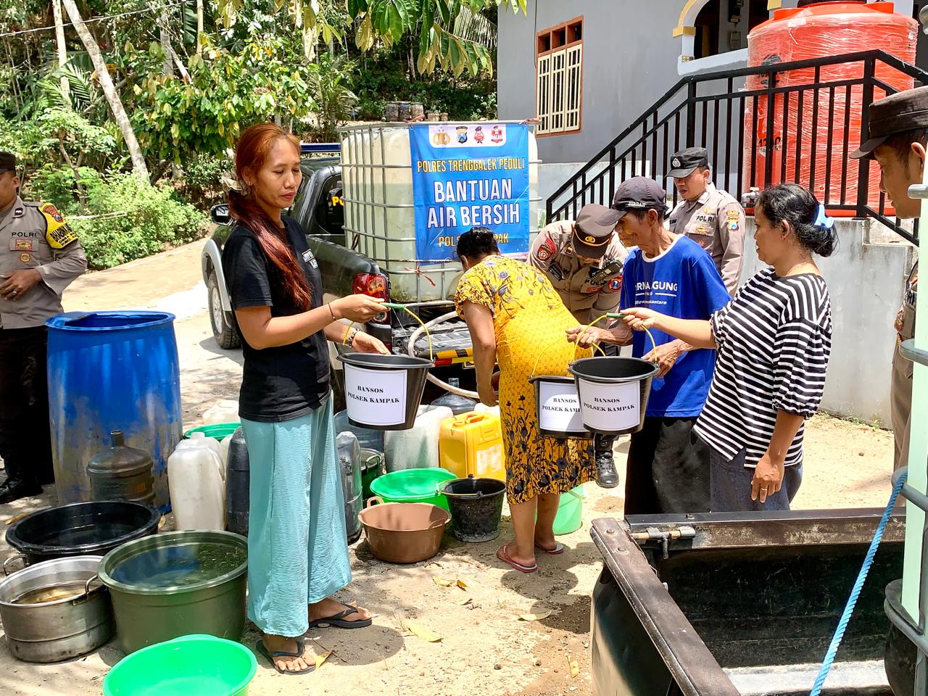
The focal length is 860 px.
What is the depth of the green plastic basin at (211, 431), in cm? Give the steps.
Edges: (184, 432), (240, 426)
Real size ≈ 33.1 cm
Apparent size = √((240 - 184)² + (432 - 426)²) = 56 px
Depth = focal length · real size / apparent size = 860 · 33.1 / 56 = 508.3 cm
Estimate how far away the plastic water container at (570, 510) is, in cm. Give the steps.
Edges: (571, 489), (567, 534)
Real size ≈ 24.6 cm
Apparent size = √((571 - 567)² + (534 - 489)²) = 45 px
Depth = focal length · real size / apparent size = 860 · 24.6 / 45 = 470.1 cm
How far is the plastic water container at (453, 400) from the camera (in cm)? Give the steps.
Edges: (449, 382), (476, 404)
Real size ≈ 22.3 cm
Apparent size = √((476 - 449)² + (404 - 382)²) = 35 px
Depth = focal length · real size / apparent size = 860 · 22.3 / 35 = 547.9 cm
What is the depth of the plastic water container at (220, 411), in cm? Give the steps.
Edges: (202, 414), (238, 411)
Real size ≈ 28.3 cm
Apparent size = √((238 - 202)² + (414 - 411)²) = 36 px
Depth = focal length · real size / apparent size = 860 · 28.3 / 36 = 676.1 cm
